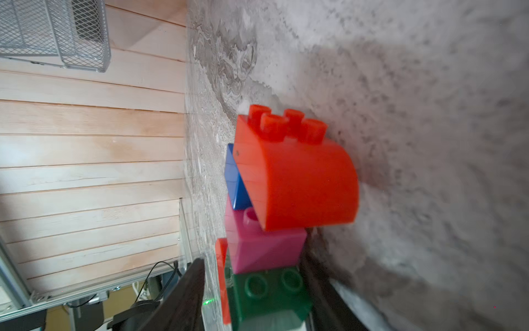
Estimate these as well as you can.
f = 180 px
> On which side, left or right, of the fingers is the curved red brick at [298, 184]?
Pretty sure it's right.
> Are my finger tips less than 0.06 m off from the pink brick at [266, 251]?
yes
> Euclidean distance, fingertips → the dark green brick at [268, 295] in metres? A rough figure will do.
Around 0.02 m to the dark green brick at [268, 295].
